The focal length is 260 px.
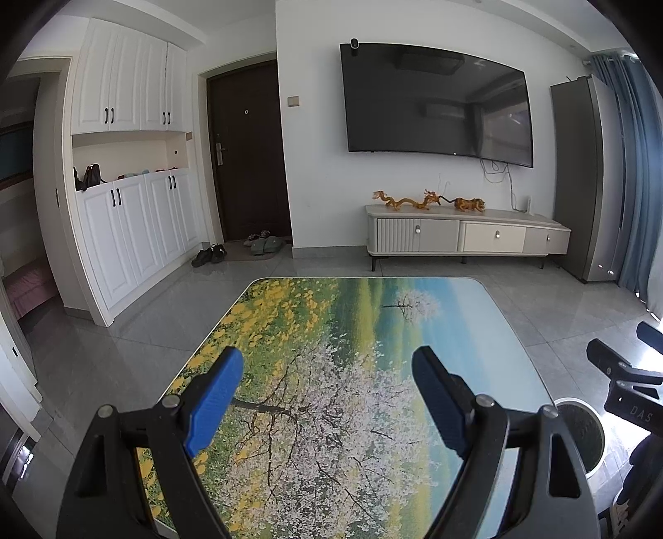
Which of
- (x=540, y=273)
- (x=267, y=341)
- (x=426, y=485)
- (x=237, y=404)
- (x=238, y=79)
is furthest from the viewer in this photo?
(x=238, y=79)

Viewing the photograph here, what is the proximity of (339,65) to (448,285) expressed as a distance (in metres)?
1.813

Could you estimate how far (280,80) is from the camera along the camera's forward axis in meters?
1.486

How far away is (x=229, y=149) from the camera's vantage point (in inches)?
91.11

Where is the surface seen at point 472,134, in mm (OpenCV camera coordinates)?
(1076, -1083, 1447)

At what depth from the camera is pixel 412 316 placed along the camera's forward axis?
0.459 metres

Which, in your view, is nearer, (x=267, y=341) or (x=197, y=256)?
(x=267, y=341)

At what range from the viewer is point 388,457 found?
0.222 meters

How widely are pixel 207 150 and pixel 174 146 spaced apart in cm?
39.6

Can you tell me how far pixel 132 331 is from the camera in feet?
4.100

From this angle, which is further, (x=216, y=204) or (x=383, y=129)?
(x=216, y=204)

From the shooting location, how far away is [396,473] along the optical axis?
0.666ft

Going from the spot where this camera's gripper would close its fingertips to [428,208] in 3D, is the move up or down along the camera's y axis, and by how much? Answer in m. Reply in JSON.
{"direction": "up", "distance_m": 0.544}

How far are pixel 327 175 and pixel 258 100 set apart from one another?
1.285 metres

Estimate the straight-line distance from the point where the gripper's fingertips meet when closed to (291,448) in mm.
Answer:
199

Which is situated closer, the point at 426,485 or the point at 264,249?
the point at 426,485

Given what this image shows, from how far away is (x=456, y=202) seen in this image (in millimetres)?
1640

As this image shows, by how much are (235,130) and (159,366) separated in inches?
92.10

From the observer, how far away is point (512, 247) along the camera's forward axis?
5.084ft

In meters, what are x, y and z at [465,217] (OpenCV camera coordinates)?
(0.928, -0.420, 1.515)

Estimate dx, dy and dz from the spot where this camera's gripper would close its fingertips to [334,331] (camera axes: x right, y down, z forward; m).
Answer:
(0.011, 0.057, 0.309)

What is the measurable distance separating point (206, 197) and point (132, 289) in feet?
4.174

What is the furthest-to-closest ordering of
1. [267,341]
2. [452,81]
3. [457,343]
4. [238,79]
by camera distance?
[238,79] → [452,81] → [267,341] → [457,343]

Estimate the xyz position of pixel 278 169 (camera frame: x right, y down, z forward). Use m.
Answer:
(-0.493, -1.092, 2.332)

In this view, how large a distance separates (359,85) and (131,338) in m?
2.230

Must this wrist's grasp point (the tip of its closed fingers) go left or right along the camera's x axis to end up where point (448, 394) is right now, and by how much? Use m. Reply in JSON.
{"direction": "right", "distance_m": 0.042}

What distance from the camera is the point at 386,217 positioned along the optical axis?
1.571 meters
